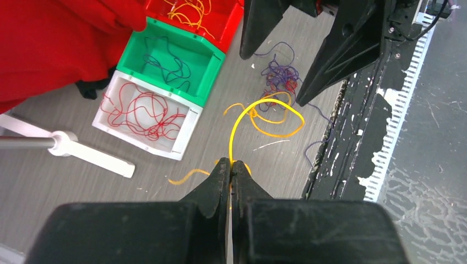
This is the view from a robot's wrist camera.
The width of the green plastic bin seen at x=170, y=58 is 119 millimetres.
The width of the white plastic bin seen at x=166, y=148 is 120 millimetres.
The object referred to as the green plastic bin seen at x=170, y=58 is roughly 183 millimetres long.
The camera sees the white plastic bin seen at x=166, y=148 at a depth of 508 millimetres.
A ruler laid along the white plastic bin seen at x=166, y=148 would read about 184 millimetres.
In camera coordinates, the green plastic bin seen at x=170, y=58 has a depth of 536 millimetres.
